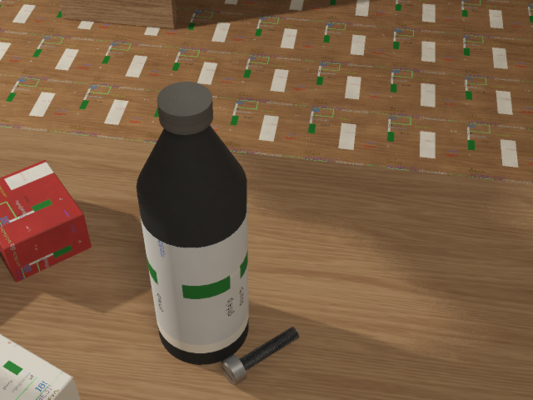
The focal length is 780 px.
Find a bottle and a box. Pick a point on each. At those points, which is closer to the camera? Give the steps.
Bottle: pixel (195, 231), depth ≈ 45.2 cm
Box: pixel (38, 222), depth ≈ 59.3 cm
Compare the depths: 45.2 < 59.3
Closer to the camera: bottle
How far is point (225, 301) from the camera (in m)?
0.51
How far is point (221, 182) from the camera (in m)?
0.45
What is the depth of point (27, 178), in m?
0.62
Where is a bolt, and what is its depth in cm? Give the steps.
Position in the image: (255, 357)
Opposite edges: (224, 375), (296, 330)
Apparent size = √((296 - 224)² + (375 - 330)²) = 85 px
Real size ≈ 6.1 cm
Depth = focal length × real size / apparent size = 780 × 6.1 / 85 = 56.0 cm
